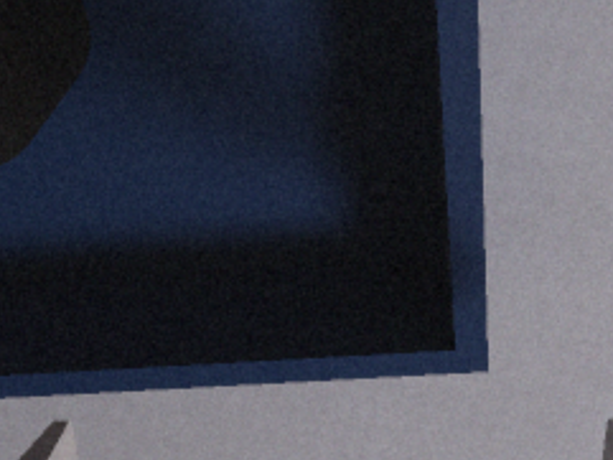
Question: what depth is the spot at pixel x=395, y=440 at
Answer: About 0.272 meters from the camera.

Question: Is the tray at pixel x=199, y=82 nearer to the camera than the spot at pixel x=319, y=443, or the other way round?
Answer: Pretty sure it's the tray at pixel x=199, y=82.

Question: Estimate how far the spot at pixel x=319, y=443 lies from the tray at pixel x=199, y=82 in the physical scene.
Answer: Straight line: 0.130 meters.

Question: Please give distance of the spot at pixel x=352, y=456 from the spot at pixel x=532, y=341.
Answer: Best guess: 0.073 meters.

